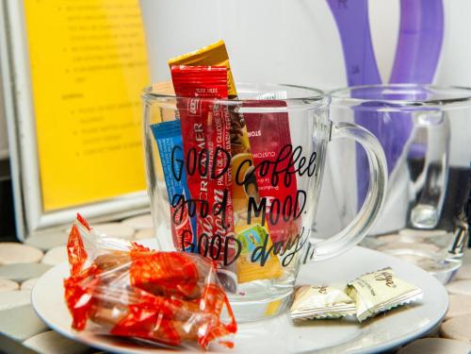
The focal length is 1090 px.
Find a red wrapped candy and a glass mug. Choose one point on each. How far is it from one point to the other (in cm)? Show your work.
Red wrapped candy: at (143, 291), depth ≈ 46.1 cm
Glass mug: at (249, 185), depth ≈ 50.2 cm
Offset in the image plane ≈ 6.3 cm
Depth offset = 50.2 − 46.1 = 4.1 cm
Total distance = √(offset in the image plane² + depth offset²) = √(6.3² + 4.1²) = 7.5 cm
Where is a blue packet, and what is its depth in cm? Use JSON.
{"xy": [175, 183], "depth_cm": 50.7}
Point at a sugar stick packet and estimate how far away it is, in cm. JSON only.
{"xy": [240, 169], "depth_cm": 50.0}
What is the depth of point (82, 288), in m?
0.457
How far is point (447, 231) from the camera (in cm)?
61.1
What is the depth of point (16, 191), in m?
0.668
